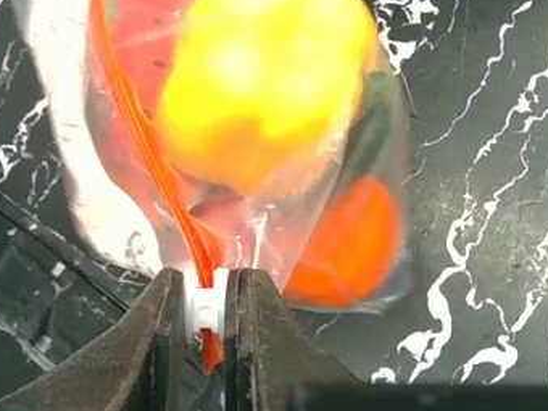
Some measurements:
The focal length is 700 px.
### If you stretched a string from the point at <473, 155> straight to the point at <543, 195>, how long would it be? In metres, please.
Straight line: 0.049 metres.

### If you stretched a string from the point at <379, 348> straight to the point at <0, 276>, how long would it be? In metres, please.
Straight line: 0.292 metres.

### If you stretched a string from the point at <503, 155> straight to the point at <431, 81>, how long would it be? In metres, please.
Straight line: 0.069 metres.

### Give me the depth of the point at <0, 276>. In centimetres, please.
Around 53.0 centimetres.

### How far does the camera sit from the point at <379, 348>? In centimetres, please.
The camera is 44.3 centimetres from the point at <379, 348>.

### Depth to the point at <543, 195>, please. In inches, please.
The camera is 17.1 inches from the point at <543, 195>.

